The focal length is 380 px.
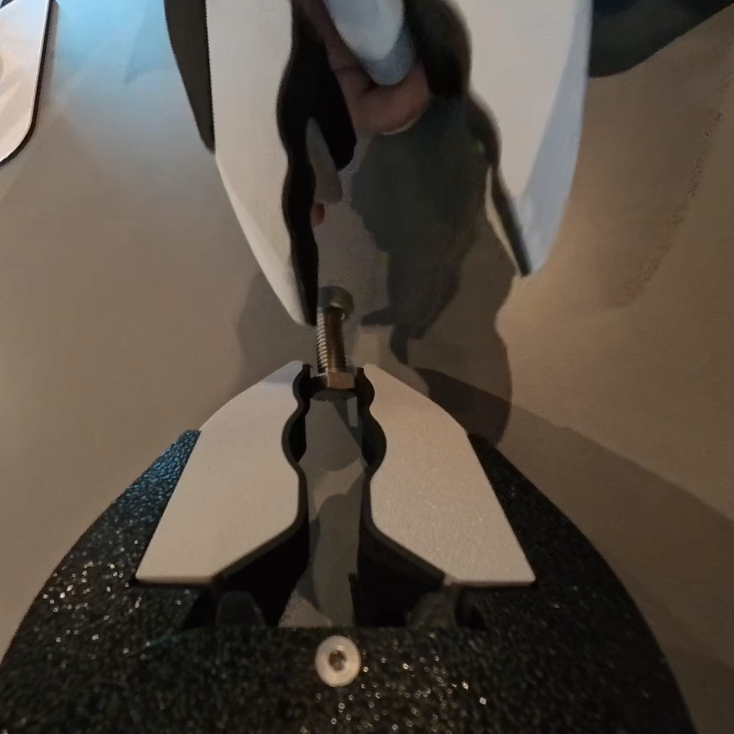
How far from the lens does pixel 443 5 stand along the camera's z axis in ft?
0.315

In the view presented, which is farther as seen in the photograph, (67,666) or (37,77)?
(37,77)

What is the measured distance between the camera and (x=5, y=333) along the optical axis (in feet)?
0.669

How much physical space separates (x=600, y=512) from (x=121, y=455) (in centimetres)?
18.6

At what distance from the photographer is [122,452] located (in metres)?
0.159

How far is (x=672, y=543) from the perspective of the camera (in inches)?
4.47

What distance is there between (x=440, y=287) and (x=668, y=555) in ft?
0.369

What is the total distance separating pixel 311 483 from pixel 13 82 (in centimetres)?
41.3

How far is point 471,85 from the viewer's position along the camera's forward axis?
94 mm

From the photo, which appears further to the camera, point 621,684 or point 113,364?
point 113,364

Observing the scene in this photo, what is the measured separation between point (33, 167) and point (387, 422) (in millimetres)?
327

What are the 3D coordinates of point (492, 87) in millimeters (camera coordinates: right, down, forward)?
(27, -61, 93)

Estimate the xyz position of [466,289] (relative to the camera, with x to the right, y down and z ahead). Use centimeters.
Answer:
(3.8, -2.9, 15.7)

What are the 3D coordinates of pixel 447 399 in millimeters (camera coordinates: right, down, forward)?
(28, 13, 142)

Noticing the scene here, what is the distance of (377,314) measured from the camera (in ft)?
0.528

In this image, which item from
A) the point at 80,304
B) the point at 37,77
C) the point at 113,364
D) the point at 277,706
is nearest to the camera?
the point at 277,706

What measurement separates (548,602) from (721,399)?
105 millimetres

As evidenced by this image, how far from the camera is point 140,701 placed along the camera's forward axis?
0.132ft

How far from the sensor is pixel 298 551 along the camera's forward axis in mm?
69

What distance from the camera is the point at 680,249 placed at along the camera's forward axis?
14.7 cm

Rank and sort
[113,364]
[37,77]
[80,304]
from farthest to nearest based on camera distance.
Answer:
[37,77] → [80,304] → [113,364]
